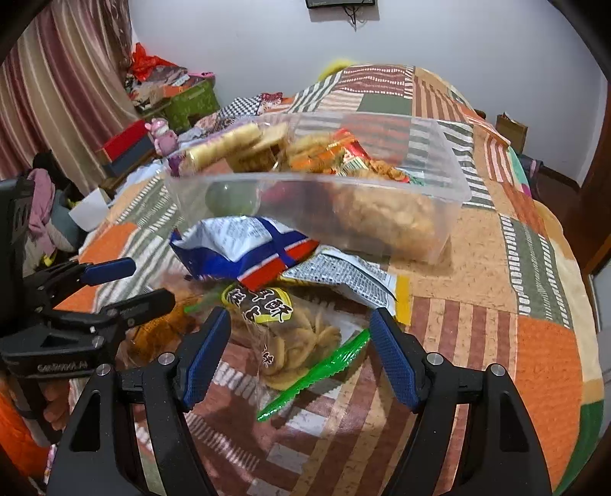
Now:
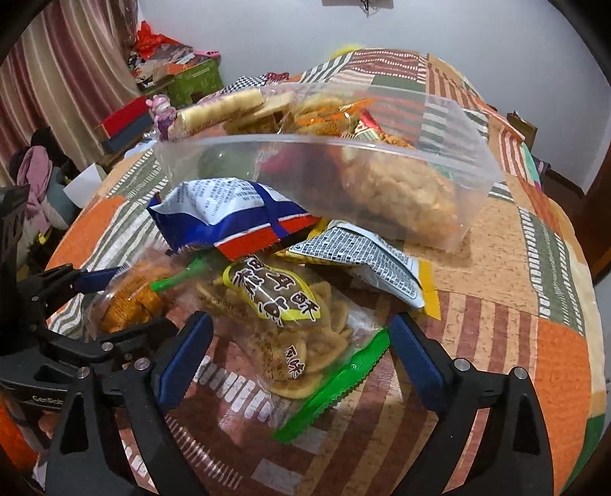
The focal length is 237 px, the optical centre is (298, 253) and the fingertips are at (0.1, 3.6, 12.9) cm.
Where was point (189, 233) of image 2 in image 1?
[210, 264]
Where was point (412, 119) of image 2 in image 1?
[400, 137]
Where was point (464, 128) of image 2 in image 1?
[442, 150]
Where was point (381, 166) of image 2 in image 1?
[365, 194]
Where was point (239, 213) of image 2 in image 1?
[254, 250]
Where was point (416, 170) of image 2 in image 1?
[396, 195]
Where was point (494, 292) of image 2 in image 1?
[474, 295]
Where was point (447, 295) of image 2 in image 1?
[427, 300]
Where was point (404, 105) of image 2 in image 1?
[392, 123]
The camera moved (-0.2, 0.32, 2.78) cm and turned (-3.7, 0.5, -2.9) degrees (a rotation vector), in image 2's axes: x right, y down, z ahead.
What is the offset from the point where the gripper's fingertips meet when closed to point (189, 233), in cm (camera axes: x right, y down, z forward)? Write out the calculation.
Same point in image 1: (210, 264)
Lens distortion: too large to triangulate
Estimated depth ≈ 11.8 cm
Right of the camera ≈ -5.9 cm
Down from the camera ≈ -1.1 cm
Offset = (right, down, depth) − fingertips = (-5.9, -1.1, 11.8) − (0.1, 3.6, 12.9) = (-6.0, -4.7, -1.1) cm
Would the fingertips close on that exact spot? no
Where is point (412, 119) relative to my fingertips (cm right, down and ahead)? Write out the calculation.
Same point in image 1: (400, 137)
Lens distortion: too large to triangulate
Estimated depth ≈ 21.2 cm
Right of the camera ≈ 12.9 cm
Down from the camera ≈ -15.1 cm
Offset = (right, down, depth) − fingertips = (12.9, -15.1, 21.2) − (0.1, 3.6, 12.9) = (12.8, -18.7, 8.3) cm
Would the fingertips close on that exact spot? no
